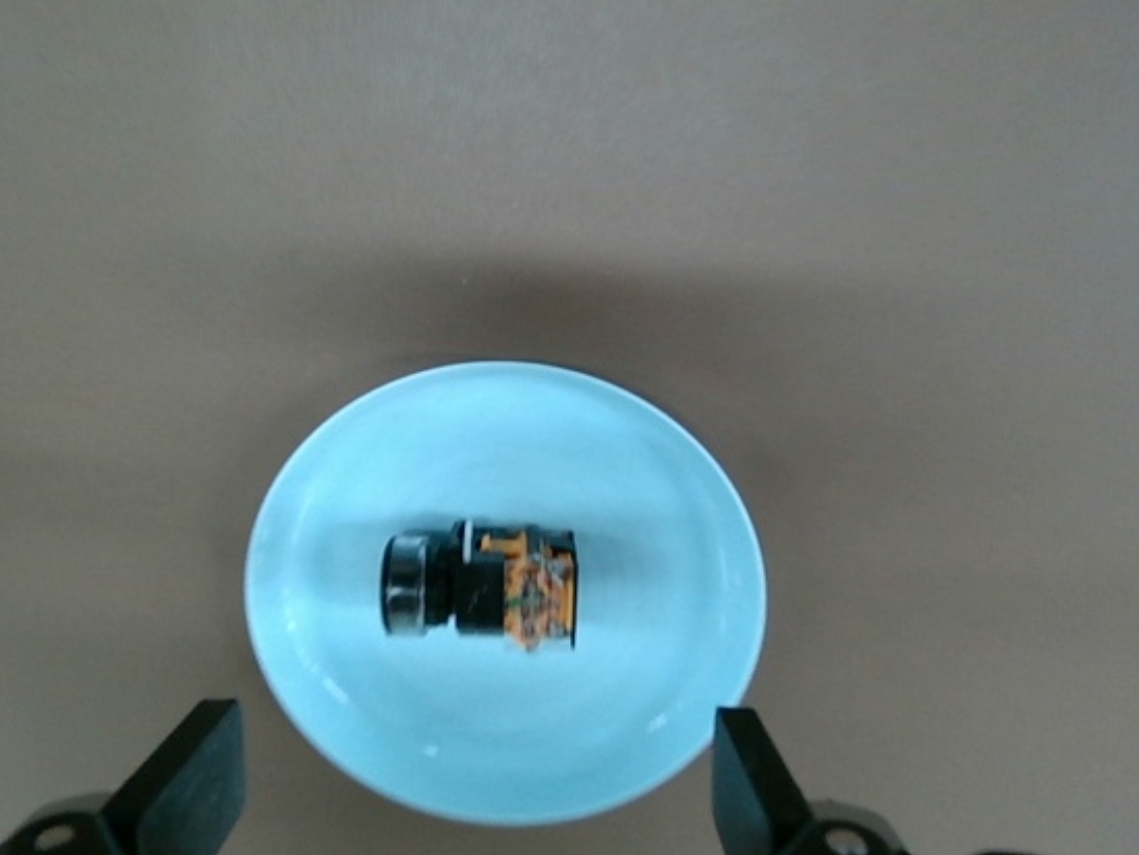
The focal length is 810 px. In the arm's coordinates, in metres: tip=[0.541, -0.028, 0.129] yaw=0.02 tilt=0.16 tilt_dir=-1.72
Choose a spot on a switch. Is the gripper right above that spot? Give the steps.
Switch: pixel (486, 586)
Where the gripper would land: (514, 499)
Gap right in the picture ≈ -0.008 m
Gap up in the picture ≈ -0.021 m
Picture right, in the arm's axes = (cos(yaw), sin(yaw)) = (cos(0.02), sin(0.02)) = (1.000, 0.020)
Picture up, in the arm's axes = (-sin(yaw), cos(yaw)) = (-0.020, 1.000)
Move = gap right × picture right + gap up × picture up = -0.008 × (1.000, 0.020) + (-0.021) × (-0.020, 1.000) = (-0.008, -0.021) m
New position = tip + move = (0.541, -0.028) + (-0.008, -0.021) = (0.533, -0.049) m
Length of the move = √((-0.008)² + (-0.021)²) = 0.022 m
Lined up (within 0.02 m)? 0.022 ≥ 0.02, so no
